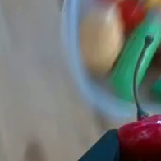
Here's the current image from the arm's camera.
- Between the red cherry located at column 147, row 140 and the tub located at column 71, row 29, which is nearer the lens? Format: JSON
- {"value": "red cherry"}
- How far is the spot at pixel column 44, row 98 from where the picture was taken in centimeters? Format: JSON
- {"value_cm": 26.6}
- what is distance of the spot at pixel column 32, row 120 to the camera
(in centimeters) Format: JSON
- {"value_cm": 26.1}
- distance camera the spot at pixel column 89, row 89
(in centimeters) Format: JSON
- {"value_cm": 27.2}
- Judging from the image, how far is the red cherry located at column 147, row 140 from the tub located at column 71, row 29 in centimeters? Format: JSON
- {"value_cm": 20.9}
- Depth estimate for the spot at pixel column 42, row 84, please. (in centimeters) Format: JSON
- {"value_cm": 27.0}
